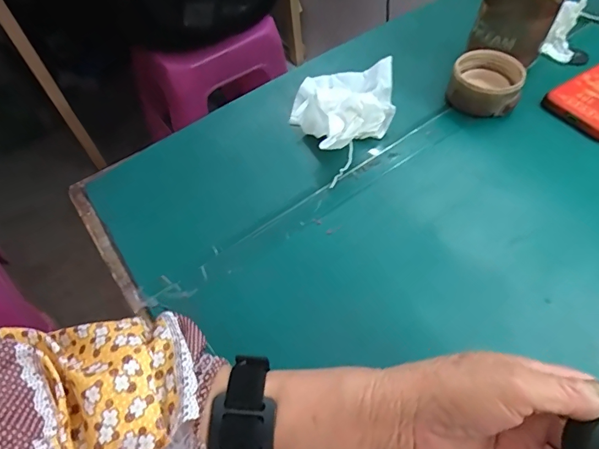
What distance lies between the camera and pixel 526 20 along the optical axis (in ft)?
1.525

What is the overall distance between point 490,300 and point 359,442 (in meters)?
0.177

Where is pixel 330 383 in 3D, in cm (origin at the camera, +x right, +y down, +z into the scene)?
(1.7, 8.9, 23.9)

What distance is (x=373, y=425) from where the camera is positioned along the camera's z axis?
0.227 m

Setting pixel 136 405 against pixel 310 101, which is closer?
pixel 136 405

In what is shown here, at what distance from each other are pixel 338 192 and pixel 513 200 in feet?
0.507

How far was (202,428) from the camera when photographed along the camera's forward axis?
226 mm

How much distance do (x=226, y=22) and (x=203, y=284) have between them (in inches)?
25.63

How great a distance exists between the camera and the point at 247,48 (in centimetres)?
91.9

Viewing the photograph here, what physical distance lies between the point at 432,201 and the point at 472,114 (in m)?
0.123

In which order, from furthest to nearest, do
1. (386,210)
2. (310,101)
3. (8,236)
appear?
(8,236)
(310,101)
(386,210)

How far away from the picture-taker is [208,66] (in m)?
0.890

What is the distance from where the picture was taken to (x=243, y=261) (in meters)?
0.359

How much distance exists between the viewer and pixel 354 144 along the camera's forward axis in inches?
17.28

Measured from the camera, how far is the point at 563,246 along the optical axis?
36.8 cm

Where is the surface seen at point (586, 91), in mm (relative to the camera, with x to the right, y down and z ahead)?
(294, -137, 459)

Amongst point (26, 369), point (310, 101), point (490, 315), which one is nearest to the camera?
point (26, 369)

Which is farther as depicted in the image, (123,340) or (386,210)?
(386,210)

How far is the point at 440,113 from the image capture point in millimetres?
462

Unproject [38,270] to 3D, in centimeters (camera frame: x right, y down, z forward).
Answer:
(-73.3, 13.0, 113.9)

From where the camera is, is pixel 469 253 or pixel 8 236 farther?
pixel 8 236

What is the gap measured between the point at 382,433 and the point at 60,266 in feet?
3.857
